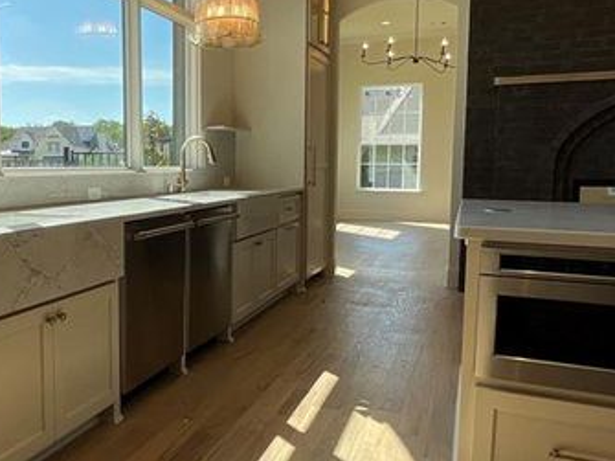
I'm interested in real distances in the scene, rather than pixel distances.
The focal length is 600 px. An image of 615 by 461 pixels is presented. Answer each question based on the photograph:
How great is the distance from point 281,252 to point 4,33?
254 cm

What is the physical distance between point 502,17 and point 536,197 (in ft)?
4.90

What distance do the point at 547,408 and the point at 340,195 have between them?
9195 mm

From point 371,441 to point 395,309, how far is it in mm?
2209

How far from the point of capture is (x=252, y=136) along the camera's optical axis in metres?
5.11

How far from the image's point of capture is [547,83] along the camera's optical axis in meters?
5.28

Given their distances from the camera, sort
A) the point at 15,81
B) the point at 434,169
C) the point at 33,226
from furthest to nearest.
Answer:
the point at 434,169 → the point at 15,81 → the point at 33,226

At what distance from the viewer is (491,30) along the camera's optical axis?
539 cm

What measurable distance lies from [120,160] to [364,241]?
4.93 meters

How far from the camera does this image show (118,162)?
382 cm

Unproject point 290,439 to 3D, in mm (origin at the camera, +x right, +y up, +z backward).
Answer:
(-97, -838, -2479)

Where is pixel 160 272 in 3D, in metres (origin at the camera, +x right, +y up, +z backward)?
(-0.71, -0.20, -2.75)

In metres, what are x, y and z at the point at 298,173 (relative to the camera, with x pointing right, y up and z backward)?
(-0.14, 0.47, -5.04)

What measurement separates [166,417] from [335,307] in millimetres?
2223

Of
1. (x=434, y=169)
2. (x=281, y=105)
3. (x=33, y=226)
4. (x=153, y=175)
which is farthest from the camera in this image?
(x=434, y=169)

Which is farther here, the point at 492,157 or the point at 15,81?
the point at 492,157

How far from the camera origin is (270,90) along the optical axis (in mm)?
5034

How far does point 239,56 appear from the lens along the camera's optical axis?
5.09 metres

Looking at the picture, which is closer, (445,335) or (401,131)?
(445,335)

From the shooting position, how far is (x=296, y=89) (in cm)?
498

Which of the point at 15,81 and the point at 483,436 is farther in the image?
the point at 15,81

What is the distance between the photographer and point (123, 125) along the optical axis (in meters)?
3.87

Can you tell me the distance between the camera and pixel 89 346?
2.25m
